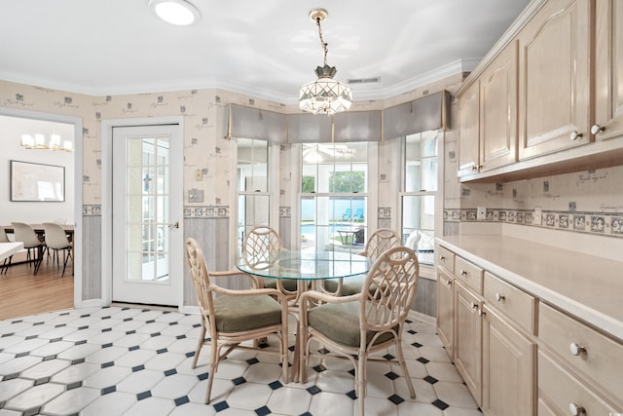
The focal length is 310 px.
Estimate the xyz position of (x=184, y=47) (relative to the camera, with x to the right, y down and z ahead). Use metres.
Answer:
(-1.09, -1.38, 2.63)

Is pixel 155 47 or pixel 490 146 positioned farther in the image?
pixel 155 47

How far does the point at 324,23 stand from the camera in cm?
225

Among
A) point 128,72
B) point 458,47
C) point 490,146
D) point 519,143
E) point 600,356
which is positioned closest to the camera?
point 600,356

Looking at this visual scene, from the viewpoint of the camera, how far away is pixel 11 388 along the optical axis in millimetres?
1966

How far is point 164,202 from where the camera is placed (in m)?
3.50

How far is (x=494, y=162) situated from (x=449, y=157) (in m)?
0.85

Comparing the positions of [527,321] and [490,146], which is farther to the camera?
[490,146]

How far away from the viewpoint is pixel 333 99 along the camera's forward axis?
201 cm

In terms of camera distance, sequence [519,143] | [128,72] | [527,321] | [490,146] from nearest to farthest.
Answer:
[527,321], [519,143], [490,146], [128,72]

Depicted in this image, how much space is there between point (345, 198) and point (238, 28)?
2.06 metres

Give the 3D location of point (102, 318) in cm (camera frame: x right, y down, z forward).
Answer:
(-216, 114, 317)

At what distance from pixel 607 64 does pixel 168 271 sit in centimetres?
381

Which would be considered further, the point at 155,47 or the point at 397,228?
the point at 397,228

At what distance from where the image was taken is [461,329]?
1943 millimetres

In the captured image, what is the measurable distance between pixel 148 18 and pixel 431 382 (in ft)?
10.7

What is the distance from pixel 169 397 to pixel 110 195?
2.57 metres

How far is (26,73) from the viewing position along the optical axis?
3.18 meters

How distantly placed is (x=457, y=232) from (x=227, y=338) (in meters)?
2.18

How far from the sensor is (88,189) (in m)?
3.49

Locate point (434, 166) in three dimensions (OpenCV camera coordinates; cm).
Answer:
(125, -43, 312)

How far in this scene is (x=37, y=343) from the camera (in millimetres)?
2582

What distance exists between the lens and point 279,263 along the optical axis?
7.89ft
